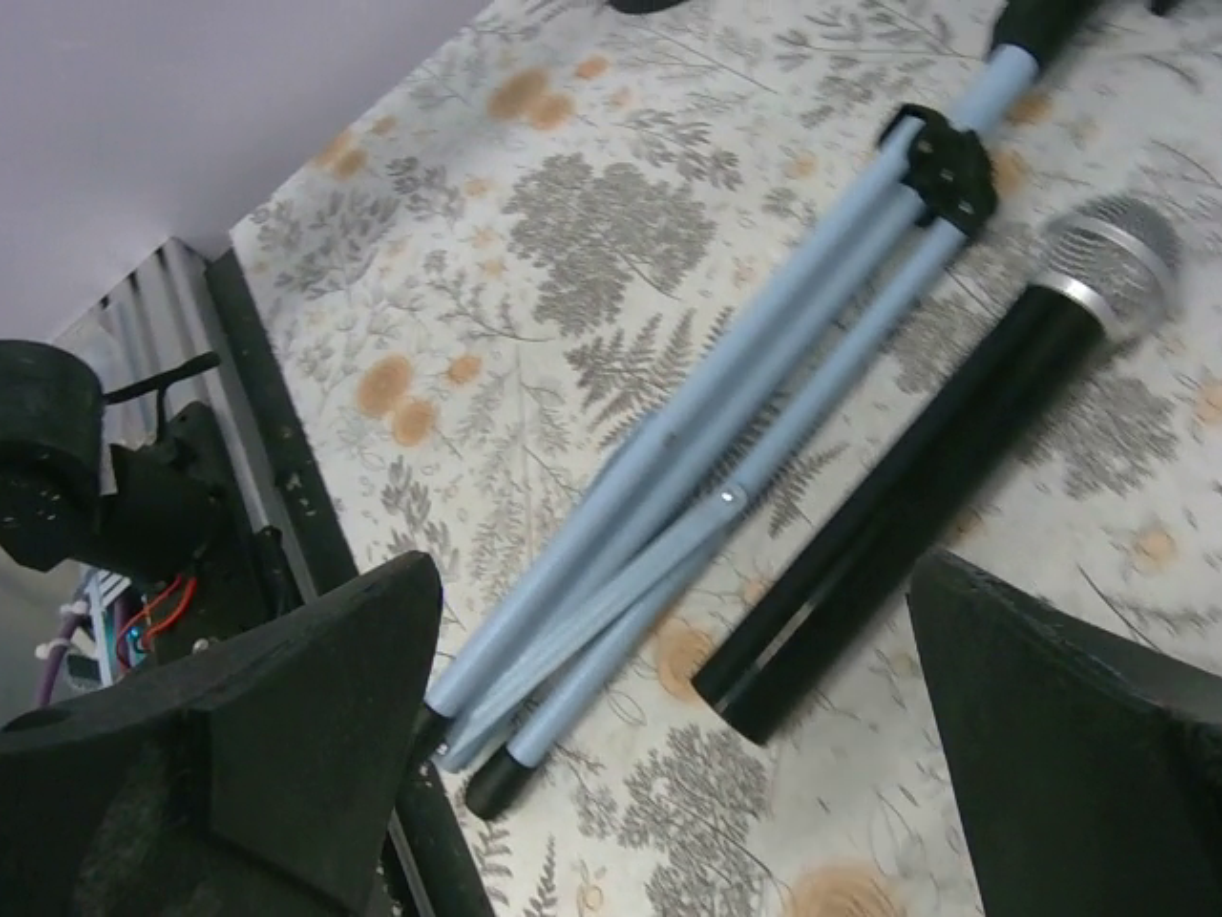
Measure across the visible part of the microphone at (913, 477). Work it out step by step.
Actual size ≈ 22.5 cm
Edge pixels: (705, 699), (1160, 214)
Size in pixels = √((1160 − 705)² + (699 − 214)²) = 665 px
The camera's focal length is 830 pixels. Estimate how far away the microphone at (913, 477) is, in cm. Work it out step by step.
Distance = focal length × actual size / size in pixels = 830 × 22.5 / 665 = 28.1 cm
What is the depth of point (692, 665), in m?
0.322
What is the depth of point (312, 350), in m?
0.509
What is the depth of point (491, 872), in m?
0.318
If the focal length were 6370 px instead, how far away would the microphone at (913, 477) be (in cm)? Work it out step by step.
Distance = focal length × actual size / size in pixels = 6370 × 22.5 / 665 = 215.5 cm
